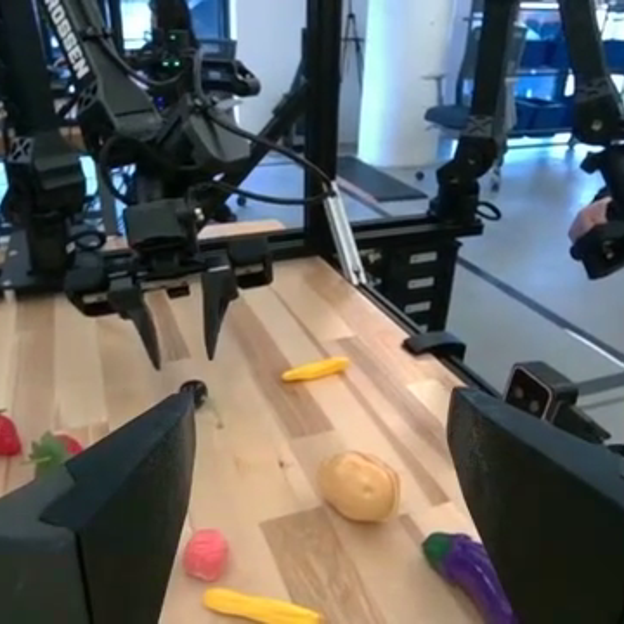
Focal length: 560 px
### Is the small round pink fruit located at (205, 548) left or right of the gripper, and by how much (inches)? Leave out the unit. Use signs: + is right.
-1.9

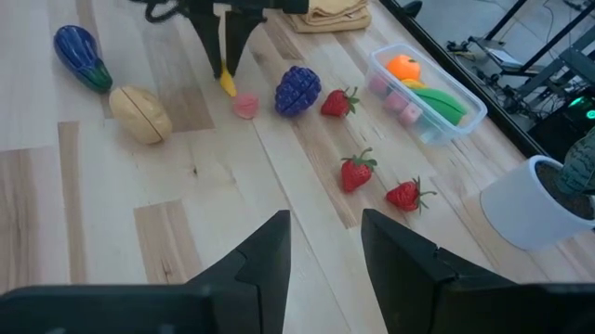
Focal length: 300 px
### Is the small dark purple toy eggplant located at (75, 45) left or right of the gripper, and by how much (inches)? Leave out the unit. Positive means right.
-8.8

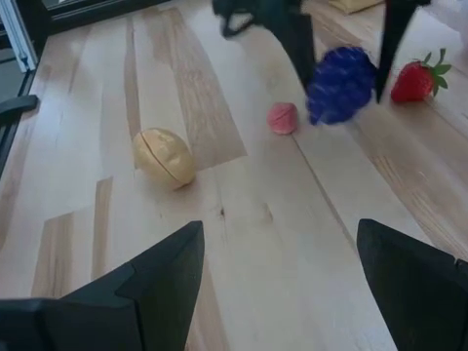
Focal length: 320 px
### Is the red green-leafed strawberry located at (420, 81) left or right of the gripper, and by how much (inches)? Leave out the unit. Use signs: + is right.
5.2

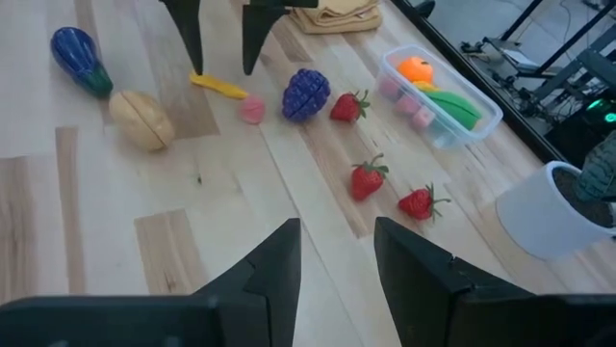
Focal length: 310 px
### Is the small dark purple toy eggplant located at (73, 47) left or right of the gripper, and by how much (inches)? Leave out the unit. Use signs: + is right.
-8.9

